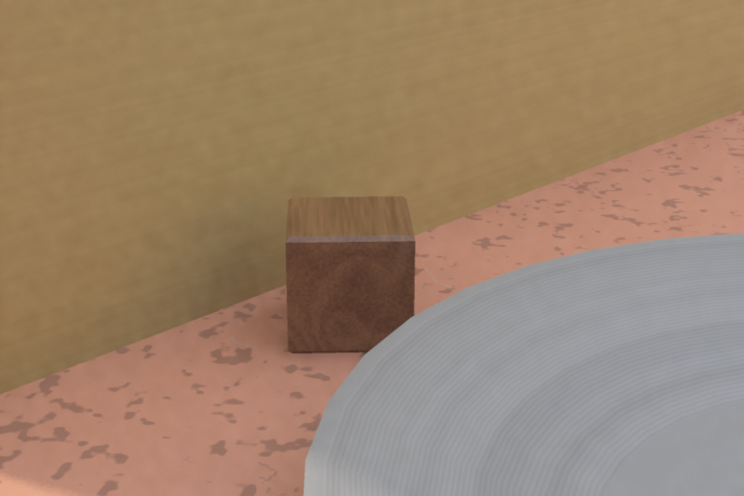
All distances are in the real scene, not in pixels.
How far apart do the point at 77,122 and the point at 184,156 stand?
32 millimetres

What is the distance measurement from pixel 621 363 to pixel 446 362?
0.04 m

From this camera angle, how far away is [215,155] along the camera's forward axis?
0.30 meters

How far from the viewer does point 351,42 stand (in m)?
0.32

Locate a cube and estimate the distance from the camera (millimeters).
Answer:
[348,272], 279 millimeters

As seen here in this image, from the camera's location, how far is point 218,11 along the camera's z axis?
0.935 feet

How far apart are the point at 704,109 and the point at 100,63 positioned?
283mm

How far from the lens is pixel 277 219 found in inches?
12.47

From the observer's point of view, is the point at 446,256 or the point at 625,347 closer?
the point at 625,347

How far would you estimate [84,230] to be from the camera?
0.27 meters

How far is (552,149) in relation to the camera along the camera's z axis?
40.3 centimetres

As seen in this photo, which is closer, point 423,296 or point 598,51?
point 423,296

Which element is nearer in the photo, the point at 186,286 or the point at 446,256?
the point at 186,286

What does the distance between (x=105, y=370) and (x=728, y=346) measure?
0.14 m

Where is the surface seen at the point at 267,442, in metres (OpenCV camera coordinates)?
(-0.021, 0.040, 0.249)

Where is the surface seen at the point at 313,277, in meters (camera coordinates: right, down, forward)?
(-0.014, 0.007, 0.279)

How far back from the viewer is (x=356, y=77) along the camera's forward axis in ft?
1.07

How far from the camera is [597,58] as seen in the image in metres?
0.41
